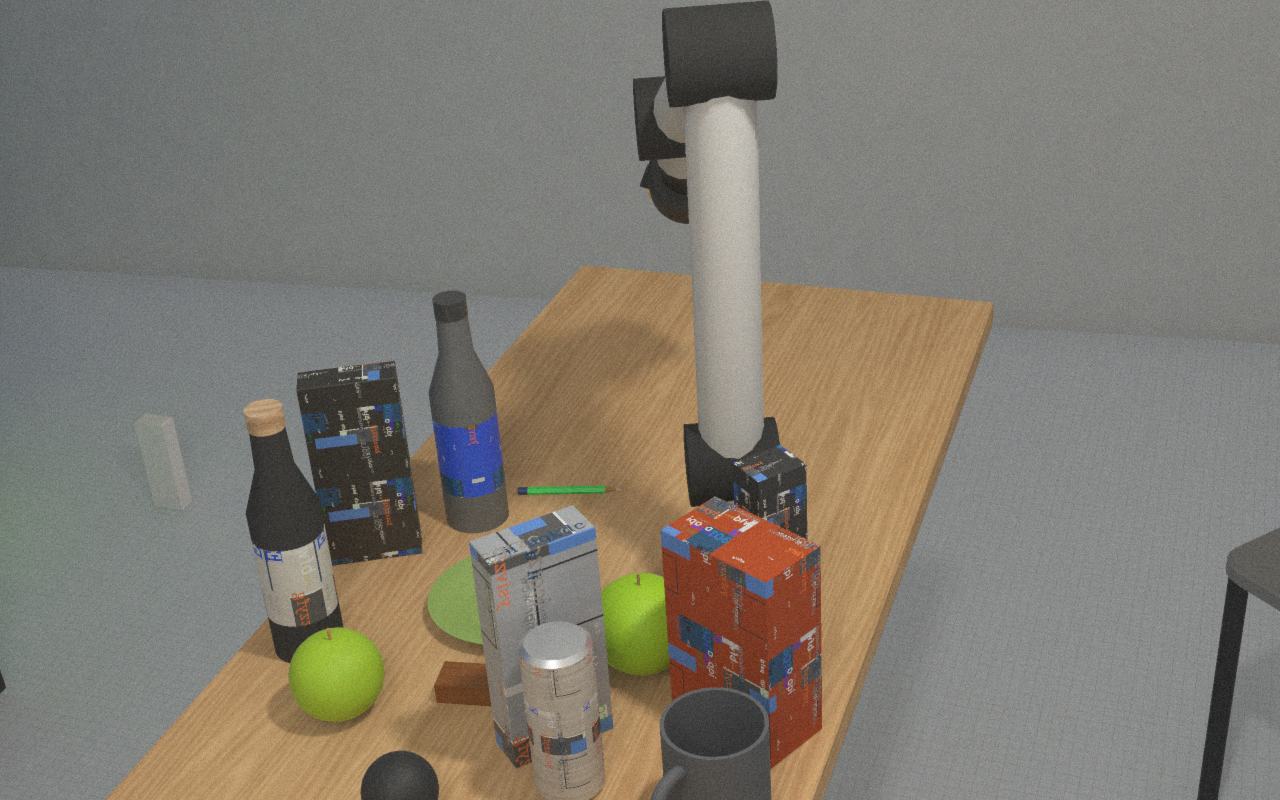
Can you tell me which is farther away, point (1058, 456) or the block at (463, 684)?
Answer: Point (1058, 456).
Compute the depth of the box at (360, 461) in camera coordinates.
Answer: Roughly 1.43 m.
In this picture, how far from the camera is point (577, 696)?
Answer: Roughly 1.14 m.
